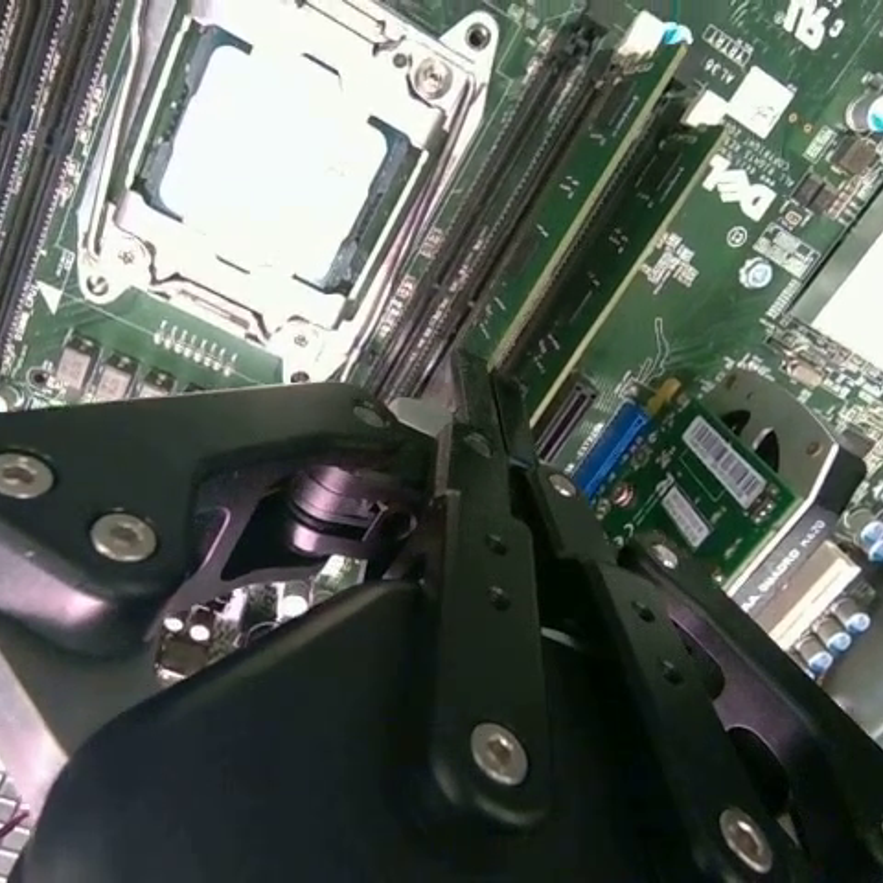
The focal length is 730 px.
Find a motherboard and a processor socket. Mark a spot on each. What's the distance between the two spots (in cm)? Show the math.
Motherboard: at (718, 225), depth ≈ 18.6 cm
Processor socket: at (293, 146), depth ≈ 16.5 cm
Difference across the image ≈ 10.6 cm
Depth difference = 18.6 − 16.5 = 2.1 cm
Distance = √(difference across the image² + depth difference²) = √(10.6² + 2.1²) = 10.8 cm
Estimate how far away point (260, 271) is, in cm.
17.8
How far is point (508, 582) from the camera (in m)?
0.09
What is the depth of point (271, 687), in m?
0.07
